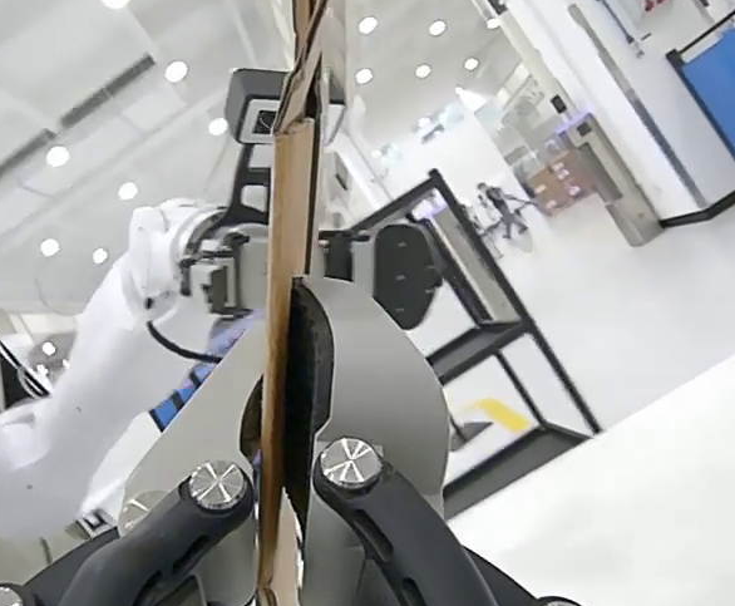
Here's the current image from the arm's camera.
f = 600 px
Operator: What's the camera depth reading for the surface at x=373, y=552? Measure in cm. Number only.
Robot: 7.8
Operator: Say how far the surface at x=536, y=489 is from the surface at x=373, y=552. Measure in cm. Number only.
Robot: 59.3
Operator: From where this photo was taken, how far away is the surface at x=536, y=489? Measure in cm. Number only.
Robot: 62.5
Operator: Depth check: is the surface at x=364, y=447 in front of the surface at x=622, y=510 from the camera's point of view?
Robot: Yes.
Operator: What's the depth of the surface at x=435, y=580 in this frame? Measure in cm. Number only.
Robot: 7.2
